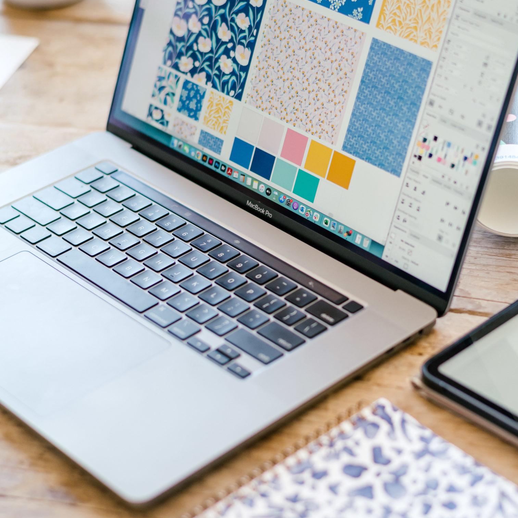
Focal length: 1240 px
Comparing the point at <108, 253> and the notebook spiral binding @ <235, 486>, the smaller distance from the camera belongs to the notebook spiral binding @ <235, 486>.
Measured in 3D, the distance from the notebook spiral binding @ <235, 486> to the keyboard key @ <254, 346> is 10.2 cm.
Seen from the camera, the keyboard key @ <254, 346> lies at a depth of 76.8 cm.
As for the point at <479, 98> and the point at <270, 151>, the farther away is the point at <270, 151>.
The distance between the lens and the point at <34, 314> is 79.9 cm.
The Euclidean distance from the point at <108, 253> to the point at <34, 314> measures 7.6 cm.
